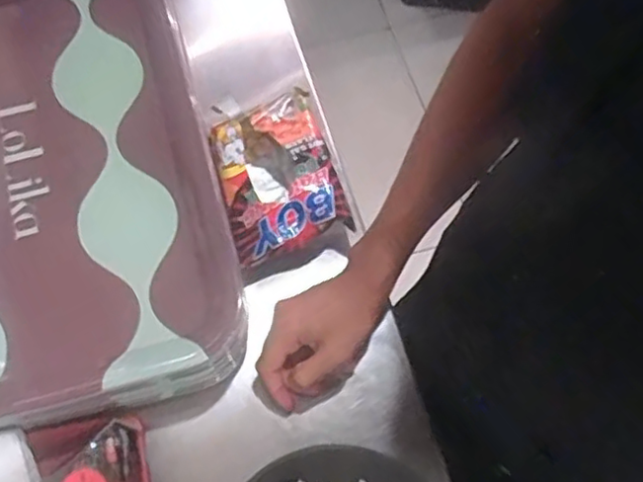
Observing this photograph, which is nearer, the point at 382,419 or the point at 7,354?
the point at 7,354

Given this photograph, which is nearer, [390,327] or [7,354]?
[7,354]

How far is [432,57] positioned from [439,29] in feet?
0.264

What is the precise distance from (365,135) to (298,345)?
1.382 metres

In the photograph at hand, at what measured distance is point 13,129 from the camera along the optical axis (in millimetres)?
595

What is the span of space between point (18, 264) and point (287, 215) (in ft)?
0.773

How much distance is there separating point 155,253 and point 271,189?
0.143m

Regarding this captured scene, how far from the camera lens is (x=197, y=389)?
0.564 meters

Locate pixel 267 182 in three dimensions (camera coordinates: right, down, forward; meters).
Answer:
(-0.054, -0.058, 0.656)

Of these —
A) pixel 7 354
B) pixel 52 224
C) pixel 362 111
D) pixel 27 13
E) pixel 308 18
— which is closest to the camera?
pixel 7 354

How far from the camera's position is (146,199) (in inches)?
22.68

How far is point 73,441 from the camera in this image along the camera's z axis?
54.1 centimetres

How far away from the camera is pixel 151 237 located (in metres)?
0.564

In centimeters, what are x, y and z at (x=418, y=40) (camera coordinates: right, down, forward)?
(26.8, -55.8, 186.4)

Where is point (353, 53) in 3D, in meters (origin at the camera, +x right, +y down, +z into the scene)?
(0.088, -0.526, 1.876)

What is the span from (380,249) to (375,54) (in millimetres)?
1418

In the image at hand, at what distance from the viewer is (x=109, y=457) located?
0.507m

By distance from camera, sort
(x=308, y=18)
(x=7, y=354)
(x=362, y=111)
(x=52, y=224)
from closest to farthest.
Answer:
(x=7, y=354) < (x=52, y=224) < (x=362, y=111) < (x=308, y=18)

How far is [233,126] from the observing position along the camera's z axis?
62.8cm

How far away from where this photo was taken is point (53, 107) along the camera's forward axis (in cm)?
61.1

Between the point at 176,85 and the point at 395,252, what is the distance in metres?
0.263

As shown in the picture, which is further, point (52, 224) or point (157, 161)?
point (157, 161)

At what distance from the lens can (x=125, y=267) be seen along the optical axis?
557mm
